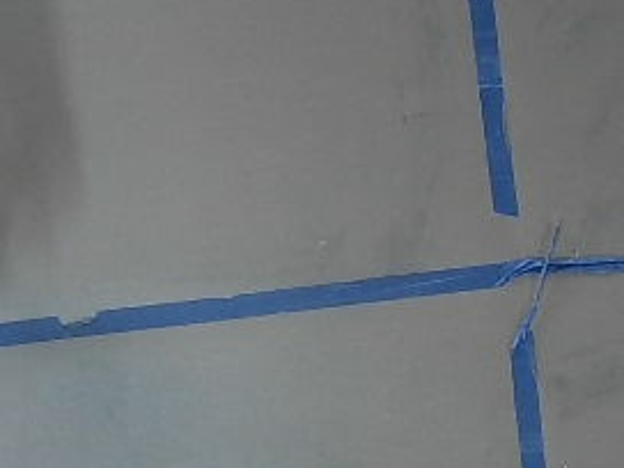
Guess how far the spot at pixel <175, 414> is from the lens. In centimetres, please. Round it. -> Measured from the camera, the spot at pixel <175, 414> is 45 cm away.
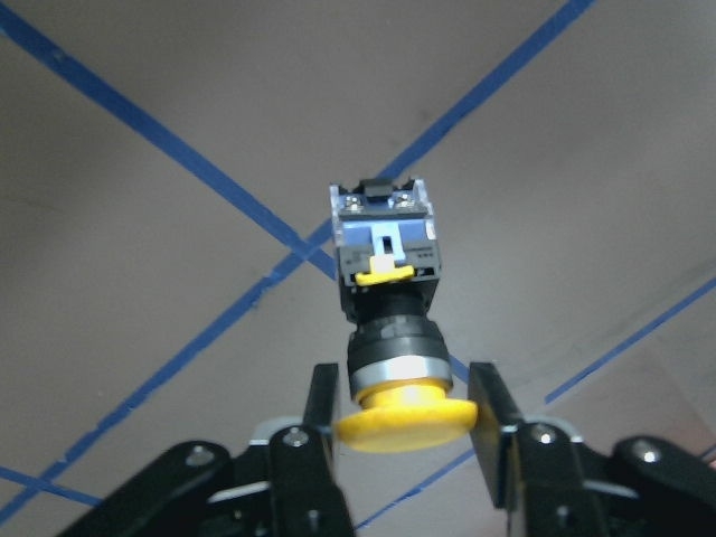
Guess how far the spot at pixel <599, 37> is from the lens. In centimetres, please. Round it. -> Measured from the camera, the spot at pixel <599, 37> is 25 cm away.
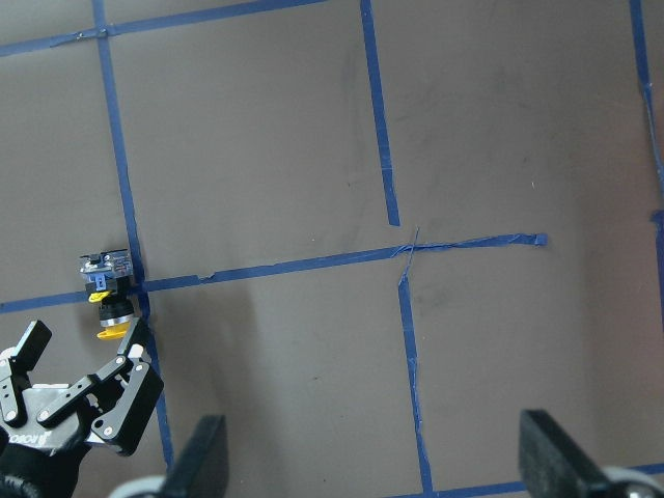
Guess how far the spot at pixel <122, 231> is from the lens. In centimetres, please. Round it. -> Measured from the camera, the spot at pixel <122, 231> is 45 cm away.
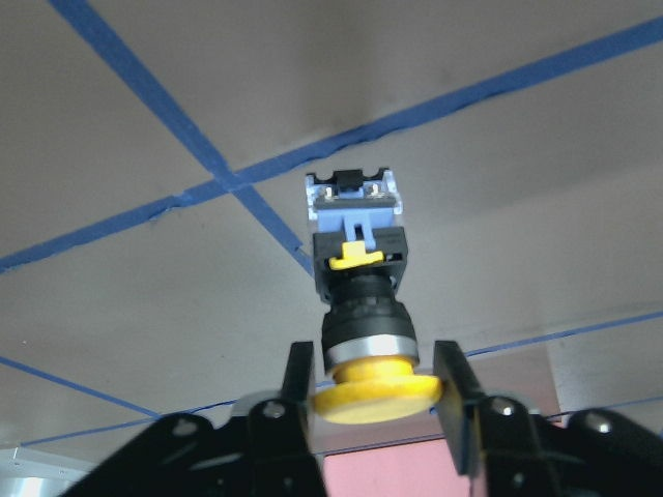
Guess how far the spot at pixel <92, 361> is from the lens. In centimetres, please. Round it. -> Measured from the camera, the spot at pixel <92, 361> is 34 cm away.
